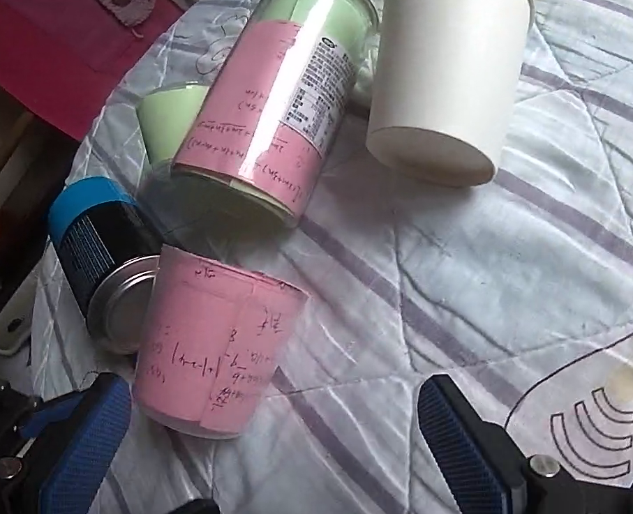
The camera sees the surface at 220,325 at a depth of 0.147 m.
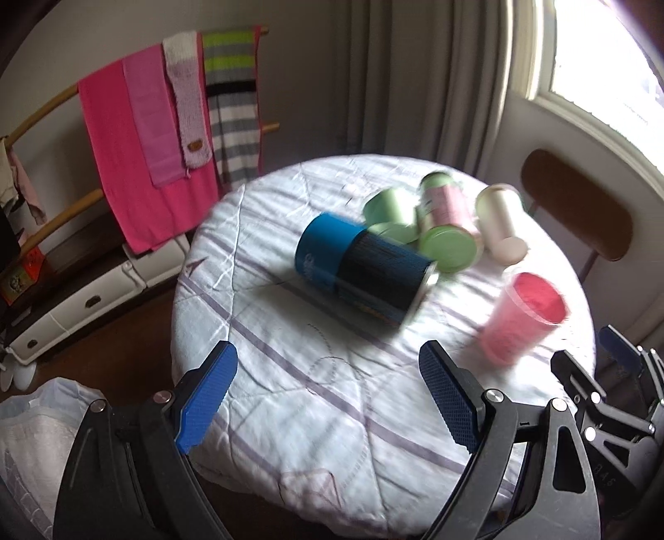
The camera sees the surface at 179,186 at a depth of 0.851 m.
